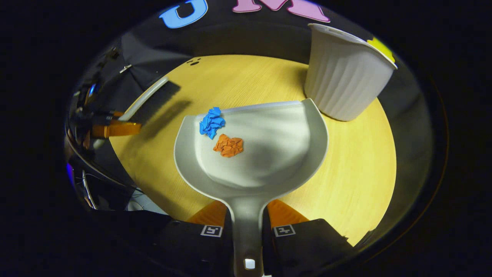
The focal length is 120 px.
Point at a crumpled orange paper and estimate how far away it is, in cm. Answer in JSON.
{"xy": [229, 145], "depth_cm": 17.6}
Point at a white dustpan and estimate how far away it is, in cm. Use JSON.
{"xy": [265, 154], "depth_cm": 16.3}
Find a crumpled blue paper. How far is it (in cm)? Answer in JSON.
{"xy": [211, 122], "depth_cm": 19.0}
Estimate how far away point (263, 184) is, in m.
0.143
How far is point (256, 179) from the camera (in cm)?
14.9
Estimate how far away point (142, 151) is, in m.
0.189
